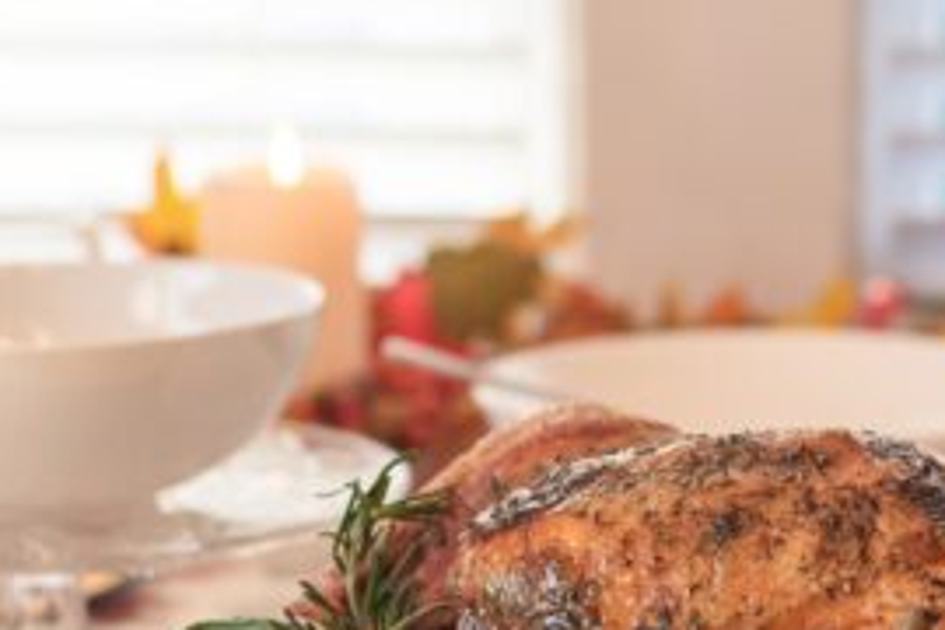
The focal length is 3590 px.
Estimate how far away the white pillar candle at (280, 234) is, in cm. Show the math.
Edge pixels: (299, 148), (301, 389)
True size ≈ 14.4 cm
Size in pixels = √((301 - 299)² + (389 - 148)²) = 241 px
Distance from the camera = focal length × true size / size in pixels = 3590 × 14.4 / 241 = 214.5 cm
